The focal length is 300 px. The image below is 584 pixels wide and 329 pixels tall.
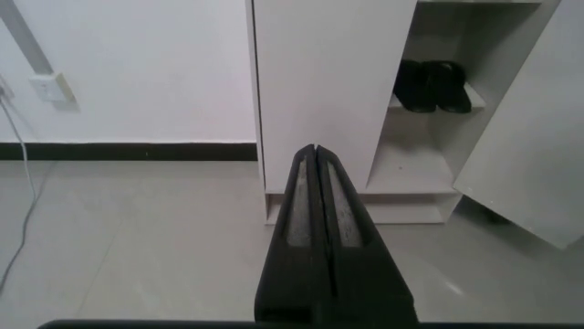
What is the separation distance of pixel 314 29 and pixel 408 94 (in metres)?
0.29

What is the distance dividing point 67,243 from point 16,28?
531mm

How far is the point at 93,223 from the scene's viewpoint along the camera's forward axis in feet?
2.71

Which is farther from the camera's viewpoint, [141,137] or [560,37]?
[141,137]

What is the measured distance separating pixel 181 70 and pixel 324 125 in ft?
1.45

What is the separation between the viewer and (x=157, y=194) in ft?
2.94

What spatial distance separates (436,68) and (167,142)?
786mm

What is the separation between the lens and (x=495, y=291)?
2.362 ft

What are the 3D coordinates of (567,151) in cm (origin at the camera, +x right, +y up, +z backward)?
(49.9, 3.0, -53.6)

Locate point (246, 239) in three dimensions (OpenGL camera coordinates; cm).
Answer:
(-11.6, -19.1, -79.7)

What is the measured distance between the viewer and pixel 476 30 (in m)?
0.67

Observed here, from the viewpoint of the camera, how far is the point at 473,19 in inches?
27.24

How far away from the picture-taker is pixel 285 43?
46.8 cm

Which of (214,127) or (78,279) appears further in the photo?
(214,127)

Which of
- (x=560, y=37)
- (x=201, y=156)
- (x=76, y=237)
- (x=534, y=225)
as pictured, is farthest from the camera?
(x=201, y=156)

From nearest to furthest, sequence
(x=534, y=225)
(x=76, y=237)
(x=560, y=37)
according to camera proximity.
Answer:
(x=560, y=37) < (x=534, y=225) < (x=76, y=237)

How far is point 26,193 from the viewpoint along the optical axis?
0.90m

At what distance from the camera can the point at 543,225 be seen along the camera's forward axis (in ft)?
2.06

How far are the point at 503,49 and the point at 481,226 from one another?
19.52 inches

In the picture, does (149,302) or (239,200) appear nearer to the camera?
(149,302)

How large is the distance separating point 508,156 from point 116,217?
3.215 ft

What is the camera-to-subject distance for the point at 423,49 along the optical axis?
763 millimetres

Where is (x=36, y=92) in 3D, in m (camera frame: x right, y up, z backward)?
(-0.683, 0.202, -0.804)
